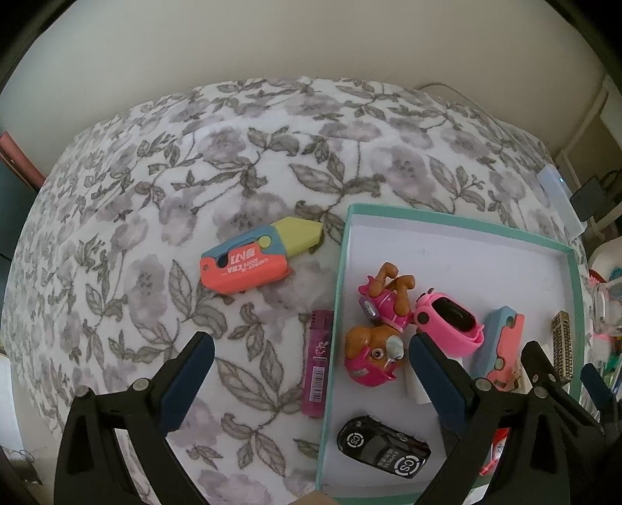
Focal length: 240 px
In this photo, of the cloth seen at (155, 217) and the black toy car seen at (383, 446), the one closer to the camera is the black toy car.
From where the picture was taken, the magenta lighter seen at (318, 365) is about 6.4 inches away.
Looking at the spot at (375, 364) and the spot at (309, 255), the one further back is the spot at (309, 255).
